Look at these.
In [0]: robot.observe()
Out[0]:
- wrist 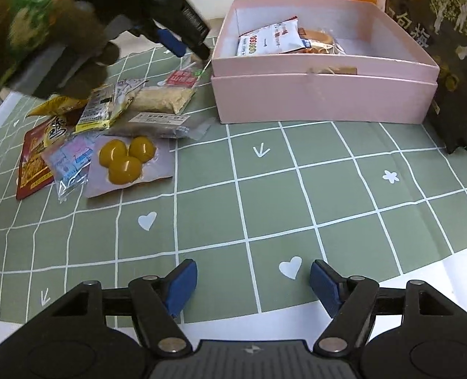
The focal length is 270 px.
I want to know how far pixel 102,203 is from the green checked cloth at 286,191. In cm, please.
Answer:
15.2 cm
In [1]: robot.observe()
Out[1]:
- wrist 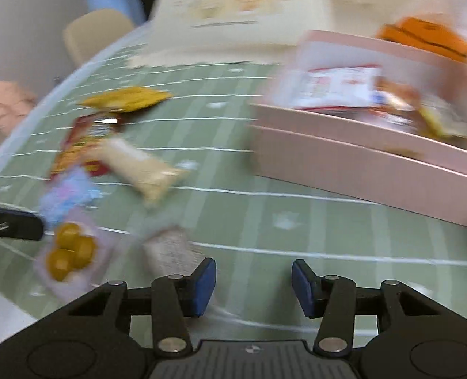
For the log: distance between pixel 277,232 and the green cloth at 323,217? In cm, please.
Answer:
3.6 cm
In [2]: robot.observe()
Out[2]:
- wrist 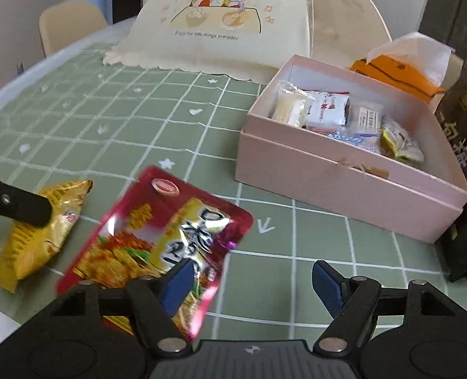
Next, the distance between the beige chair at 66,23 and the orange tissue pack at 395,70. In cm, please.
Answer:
118.5 cm
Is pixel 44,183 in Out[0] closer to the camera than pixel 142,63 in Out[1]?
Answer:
yes
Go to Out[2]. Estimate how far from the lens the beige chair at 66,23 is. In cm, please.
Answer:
81.7 cm
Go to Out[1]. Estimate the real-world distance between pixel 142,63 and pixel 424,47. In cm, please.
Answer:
46.9 cm
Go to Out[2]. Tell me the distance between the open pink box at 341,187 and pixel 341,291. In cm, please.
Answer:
12.5 cm
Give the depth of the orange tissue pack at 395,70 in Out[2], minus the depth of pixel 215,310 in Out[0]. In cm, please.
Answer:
17.8 cm
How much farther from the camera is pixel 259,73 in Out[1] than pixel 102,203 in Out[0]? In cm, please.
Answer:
14.0 cm
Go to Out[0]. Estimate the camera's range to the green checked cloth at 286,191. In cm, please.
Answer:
19.3 cm
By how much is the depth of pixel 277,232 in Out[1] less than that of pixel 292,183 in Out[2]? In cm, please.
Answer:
2.9 cm
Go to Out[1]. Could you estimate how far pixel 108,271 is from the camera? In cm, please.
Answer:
18.7 cm
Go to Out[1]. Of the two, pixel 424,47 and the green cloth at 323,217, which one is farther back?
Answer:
pixel 424,47
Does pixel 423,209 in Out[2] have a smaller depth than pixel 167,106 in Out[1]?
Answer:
yes
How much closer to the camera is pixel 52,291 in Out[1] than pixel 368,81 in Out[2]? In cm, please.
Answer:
12.6 cm
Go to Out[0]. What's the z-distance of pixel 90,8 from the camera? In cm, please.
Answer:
16.4 cm
